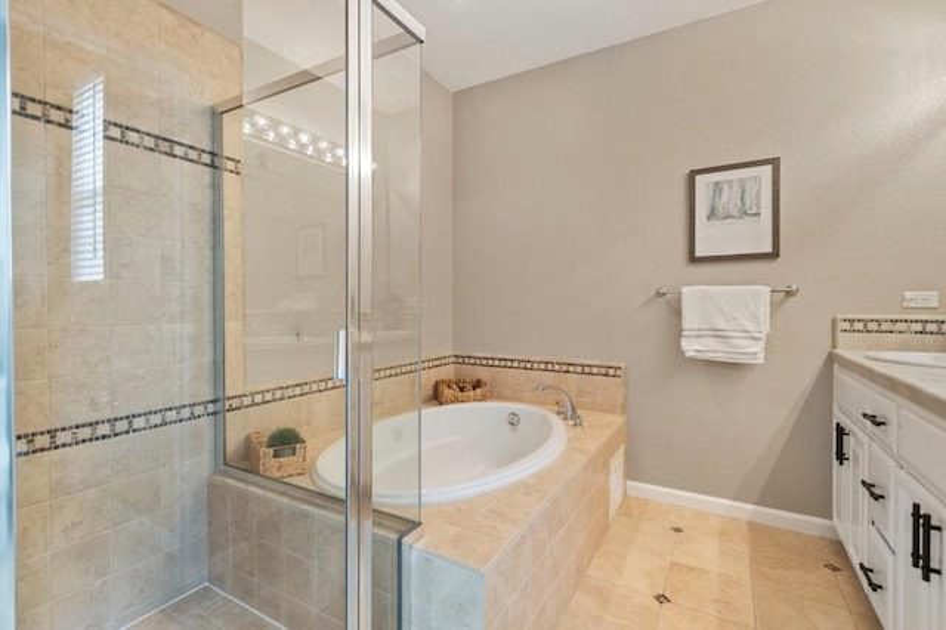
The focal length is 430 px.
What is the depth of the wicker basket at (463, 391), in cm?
284.2
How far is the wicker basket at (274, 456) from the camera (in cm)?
164.2
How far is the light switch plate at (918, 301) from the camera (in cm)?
190.7
